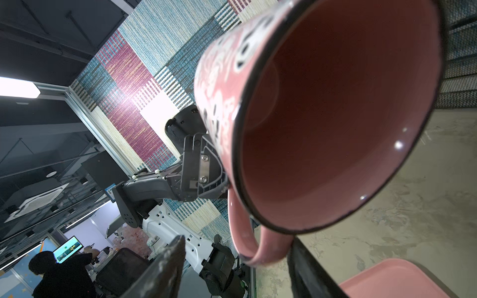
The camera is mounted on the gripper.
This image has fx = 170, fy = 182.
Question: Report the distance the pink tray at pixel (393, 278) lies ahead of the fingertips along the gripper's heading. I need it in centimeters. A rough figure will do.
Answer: 9 cm

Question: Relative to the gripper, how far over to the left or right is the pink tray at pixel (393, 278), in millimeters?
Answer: 265 mm right

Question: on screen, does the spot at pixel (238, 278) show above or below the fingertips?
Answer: below

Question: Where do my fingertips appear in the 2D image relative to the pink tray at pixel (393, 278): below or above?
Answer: above

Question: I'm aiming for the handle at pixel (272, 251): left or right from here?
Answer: right

